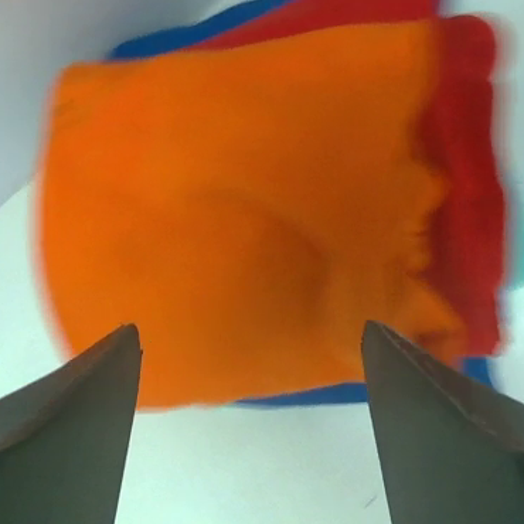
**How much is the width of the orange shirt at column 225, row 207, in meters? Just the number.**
0.202

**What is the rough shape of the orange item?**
Roughly rectangular.

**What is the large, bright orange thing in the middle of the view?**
It is a piece of soft-looking orange fabric, possibly a folded garment or cloth.

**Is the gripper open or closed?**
It is open.

